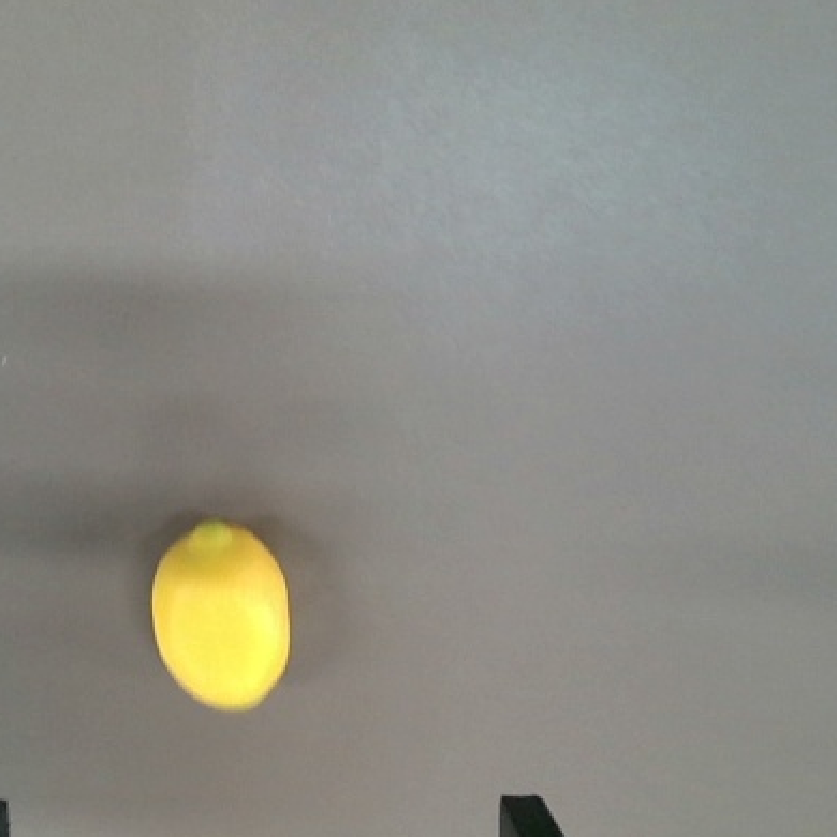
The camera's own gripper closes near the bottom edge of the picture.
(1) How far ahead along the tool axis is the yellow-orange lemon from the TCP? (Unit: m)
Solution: Roughly 0.196 m
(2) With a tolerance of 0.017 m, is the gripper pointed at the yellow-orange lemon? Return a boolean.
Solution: False
